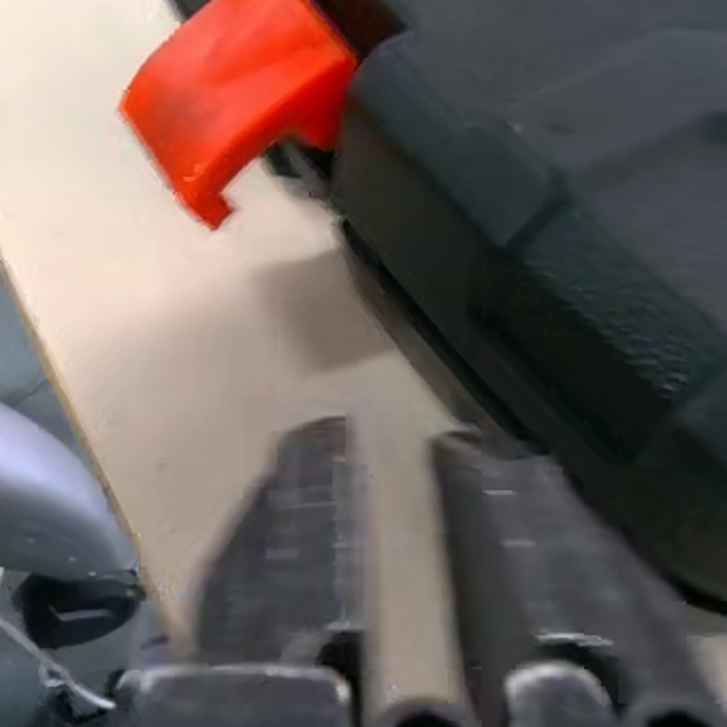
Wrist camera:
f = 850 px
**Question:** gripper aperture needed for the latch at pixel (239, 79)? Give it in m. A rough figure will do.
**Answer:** 0.04 metres.

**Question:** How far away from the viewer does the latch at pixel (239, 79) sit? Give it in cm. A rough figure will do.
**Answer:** 14 centimetres.

